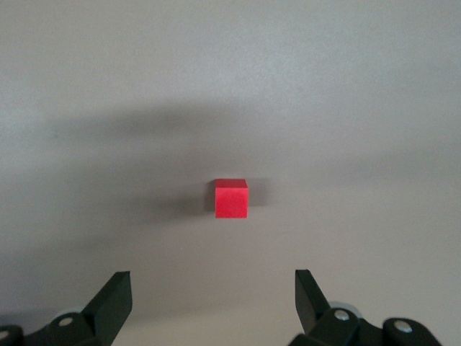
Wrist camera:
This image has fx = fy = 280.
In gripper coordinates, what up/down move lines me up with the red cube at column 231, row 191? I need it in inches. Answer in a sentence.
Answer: The up/down offset of the red cube at column 231, row 191 from the tool axis, in the tool frame, is 1.0 in up.
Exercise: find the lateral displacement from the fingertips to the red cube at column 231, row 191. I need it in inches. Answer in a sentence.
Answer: Seen from the wrist camera, the red cube at column 231, row 191 is offset from the fingertips by 0.5 in right.
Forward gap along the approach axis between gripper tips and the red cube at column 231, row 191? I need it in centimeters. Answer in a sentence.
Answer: The fingertips would draw level with the red cube at column 231, row 191 after a forward move of 13.8 cm.
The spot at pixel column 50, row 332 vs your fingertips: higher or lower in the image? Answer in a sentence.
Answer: In the image, the spot at pixel column 50, row 332 appears lower than the fingertips.
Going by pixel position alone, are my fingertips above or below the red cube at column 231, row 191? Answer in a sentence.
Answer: In the photo, the fingertips are below the red cube at column 231, row 191.
